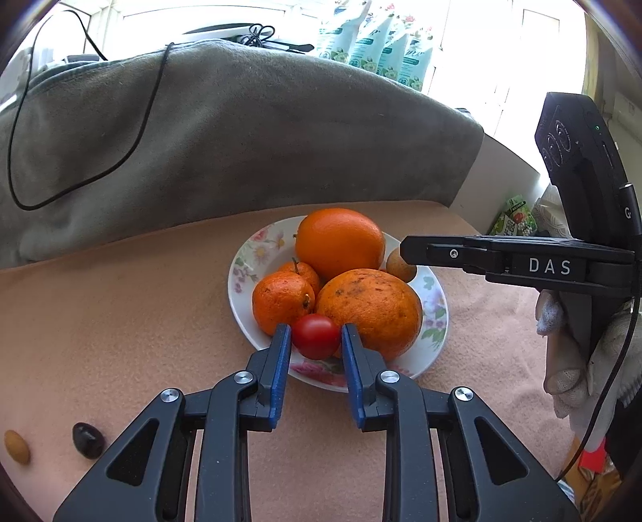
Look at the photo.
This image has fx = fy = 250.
The red cherry tomato: how wide in cm? Just the number.
2.5

what depth is the red cherry tomato at
Measure in cm. Just the number.
11.7

